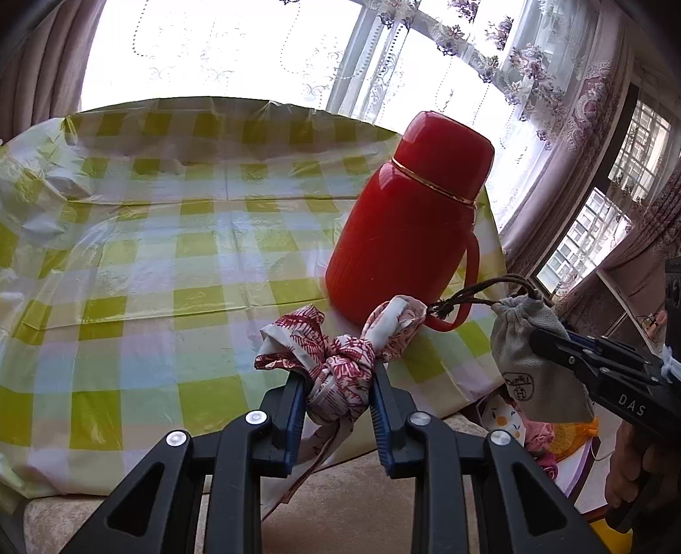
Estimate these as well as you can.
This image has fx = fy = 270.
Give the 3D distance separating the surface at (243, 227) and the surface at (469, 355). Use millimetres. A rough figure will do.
About 366 millimeters
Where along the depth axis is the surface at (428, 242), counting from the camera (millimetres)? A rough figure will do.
About 227 millimeters
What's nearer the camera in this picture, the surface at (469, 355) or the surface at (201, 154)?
The surface at (469, 355)
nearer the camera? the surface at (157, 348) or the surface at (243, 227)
The surface at (157, 348)
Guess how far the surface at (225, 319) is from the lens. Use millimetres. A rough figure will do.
About 250 millimeters
